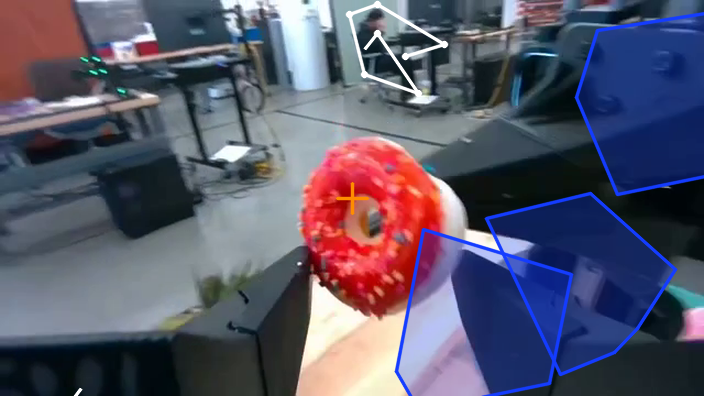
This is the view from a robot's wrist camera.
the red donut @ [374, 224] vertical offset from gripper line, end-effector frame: up by 17 mm
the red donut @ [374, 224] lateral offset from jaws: left by 5 mm
